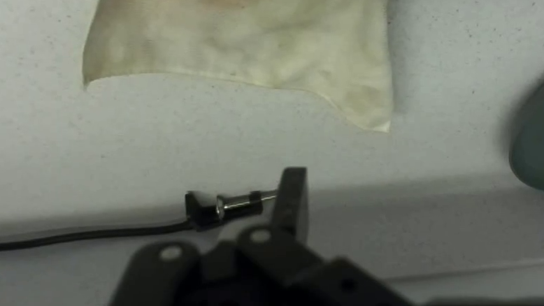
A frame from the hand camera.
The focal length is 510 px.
Find which of the point at 262,304 and the point at 401,138 lies farther from the camera.

the point at 401,138

camera to the point at 222,293 distance pls
(Unit: millimetres) A rough figure will do.

roughly 117 mm

distance from camera to the point at 398,113 in millimetres? A rough figure will do.

roughly 505 mm

What's the depth to the point at 15,304 in millimetres? A rough figure will do.

roughly 610 mm

What's the as-the-crow-flies distance from the point at 401,138 to the point at 263,77 in millimetres? A rough figure will do.

roughly 173 mm

